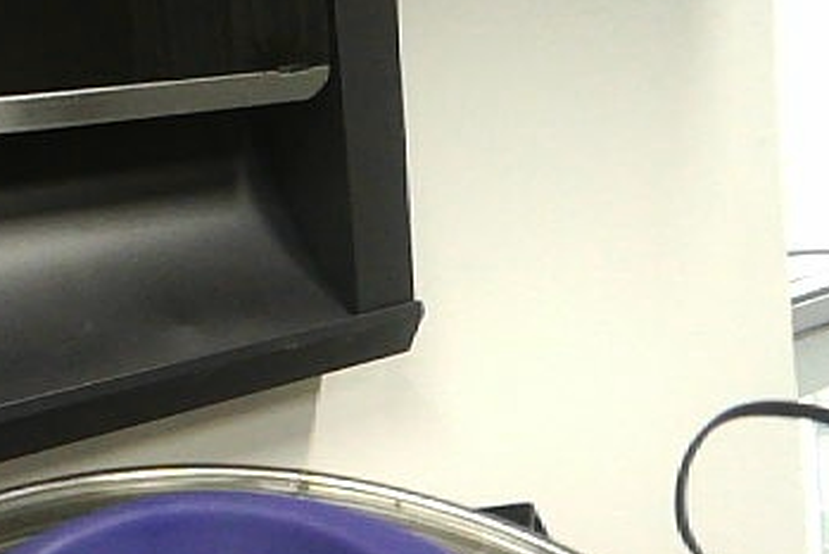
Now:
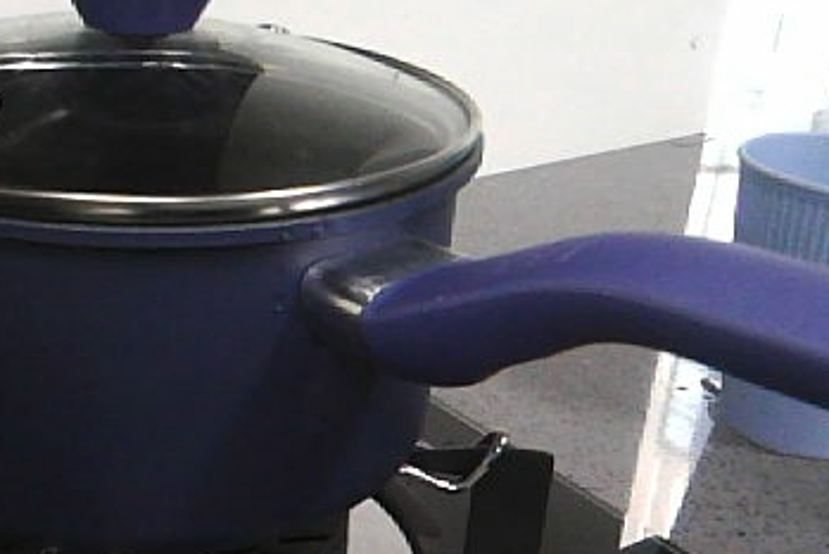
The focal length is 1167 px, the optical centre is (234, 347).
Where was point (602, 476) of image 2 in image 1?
out of view
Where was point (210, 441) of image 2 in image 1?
out of view
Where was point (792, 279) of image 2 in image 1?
out of view
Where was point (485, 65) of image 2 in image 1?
out of view
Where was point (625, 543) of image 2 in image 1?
out of view
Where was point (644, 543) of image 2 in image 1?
out of view
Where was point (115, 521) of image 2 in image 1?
out of view
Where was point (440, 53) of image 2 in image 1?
out of view
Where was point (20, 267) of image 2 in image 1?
out of view
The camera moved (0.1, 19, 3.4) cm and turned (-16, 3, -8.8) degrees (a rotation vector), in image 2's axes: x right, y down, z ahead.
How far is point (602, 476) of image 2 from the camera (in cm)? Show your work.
Match in image 1: out of view, so can't triangulate
Estimated depth ≈ 43.8 cm
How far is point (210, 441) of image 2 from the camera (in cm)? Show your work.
Match in image 1: out of view, so can't triangulate
Estimated depth ≈ 24.1 cm
